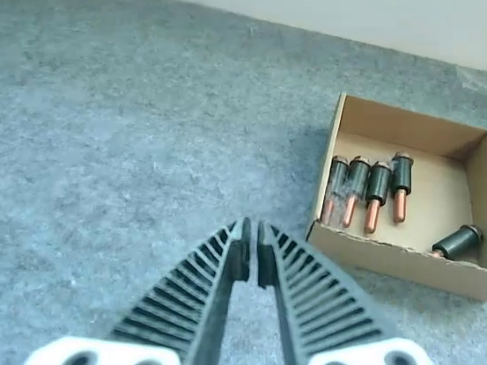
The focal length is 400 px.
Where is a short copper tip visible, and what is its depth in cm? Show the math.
Position in the image: (458, 243)
Edges: (452, 233), (463, 253)
Apparent size = √((463 − 452)² + (253 − 233)²) = 23 px
Actual size ≈ 1.8 cm
Depth = focal length × actual size / apparent size = 400 × 1.8 / 23 = 31.3 cm
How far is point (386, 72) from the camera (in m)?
0.50
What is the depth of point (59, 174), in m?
0.34
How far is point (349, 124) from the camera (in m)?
0.41
